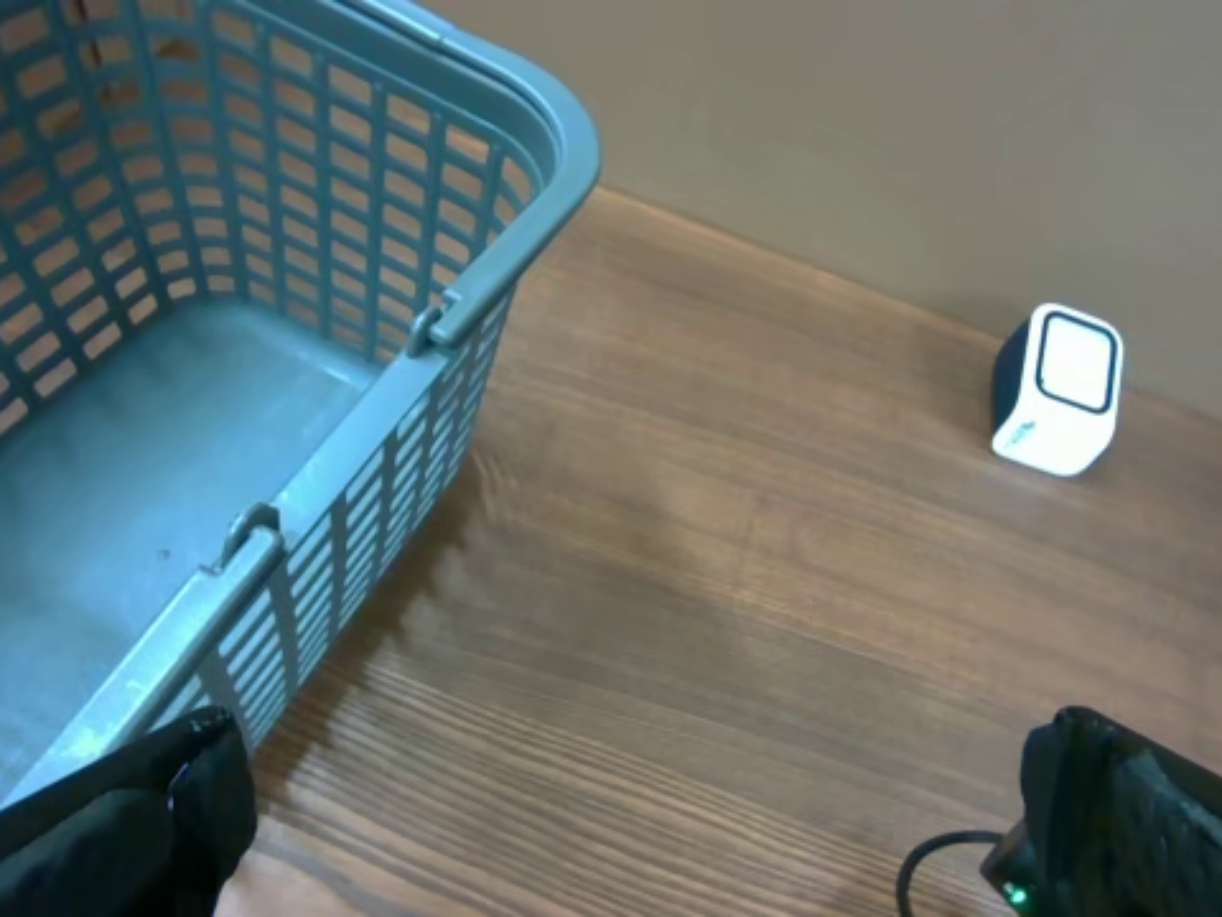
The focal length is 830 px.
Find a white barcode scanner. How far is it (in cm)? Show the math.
Location: (1060, 365)
Edge pixels: (1047, 471), (1064, 306)
Size in the image = sqrt((1064 - 1047)^2 + (471 - 306)^2) = 166 px
Real size: about 14.4 cm
Depth = focal length * real size / size in the image = 830 * 14.4 / 166 = 72.0 cm
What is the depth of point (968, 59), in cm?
62.9
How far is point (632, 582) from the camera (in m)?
0.574
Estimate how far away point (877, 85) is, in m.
0.661
